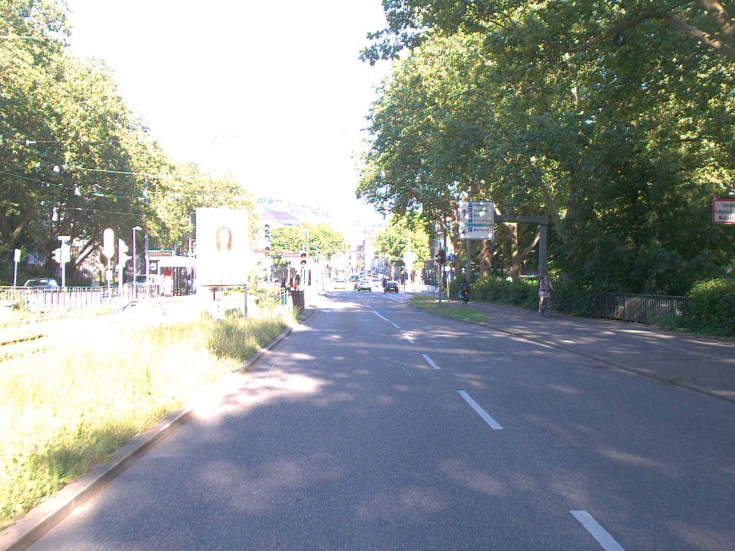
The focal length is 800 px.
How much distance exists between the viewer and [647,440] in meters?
8.11

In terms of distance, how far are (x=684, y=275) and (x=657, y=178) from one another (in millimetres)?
3534

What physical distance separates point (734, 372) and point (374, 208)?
50777mm

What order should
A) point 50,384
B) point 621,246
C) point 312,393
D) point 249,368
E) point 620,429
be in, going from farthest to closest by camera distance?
point 621,246
point 249,368
point 312,393
point 620,429
point 50,384

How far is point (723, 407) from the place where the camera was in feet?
34.9

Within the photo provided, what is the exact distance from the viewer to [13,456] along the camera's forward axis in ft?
20.2

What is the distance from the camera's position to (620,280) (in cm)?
3044

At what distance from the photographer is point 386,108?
46.6 m

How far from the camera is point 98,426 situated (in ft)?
24.2

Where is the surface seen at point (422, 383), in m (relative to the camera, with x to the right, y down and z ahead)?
(0.83, 1.56, 12.14)

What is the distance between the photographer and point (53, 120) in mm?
52163

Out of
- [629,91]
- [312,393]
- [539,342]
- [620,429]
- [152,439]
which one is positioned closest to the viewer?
[152,439]

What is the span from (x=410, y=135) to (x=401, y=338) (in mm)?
27634

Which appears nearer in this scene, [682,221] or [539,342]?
[539,342]

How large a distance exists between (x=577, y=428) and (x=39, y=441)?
5.29m

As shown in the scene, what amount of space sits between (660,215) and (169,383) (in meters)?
24.5

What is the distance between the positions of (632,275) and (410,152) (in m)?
27.2

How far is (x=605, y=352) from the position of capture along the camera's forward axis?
57.9 feet

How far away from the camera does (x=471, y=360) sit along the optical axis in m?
16.0

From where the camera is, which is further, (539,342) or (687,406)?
(539,342)

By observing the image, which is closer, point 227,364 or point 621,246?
point 227,364

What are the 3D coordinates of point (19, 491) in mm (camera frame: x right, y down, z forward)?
(-2259, 1334, 5257)

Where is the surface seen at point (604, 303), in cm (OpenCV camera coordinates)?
(933, 106, 3140)
